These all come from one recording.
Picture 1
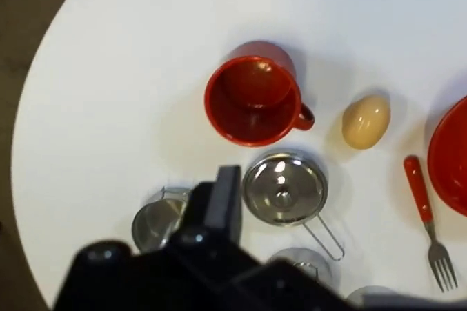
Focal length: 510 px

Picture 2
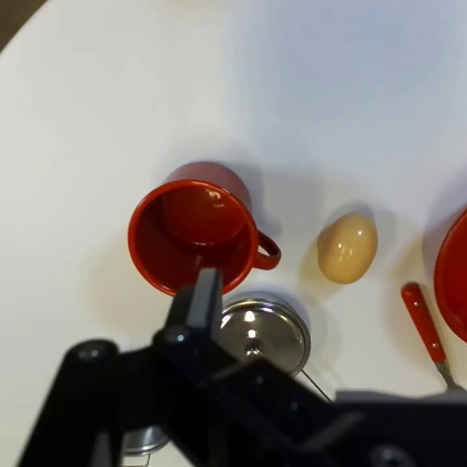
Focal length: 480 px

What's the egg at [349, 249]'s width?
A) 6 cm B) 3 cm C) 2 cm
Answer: A
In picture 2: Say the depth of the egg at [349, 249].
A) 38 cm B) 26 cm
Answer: A
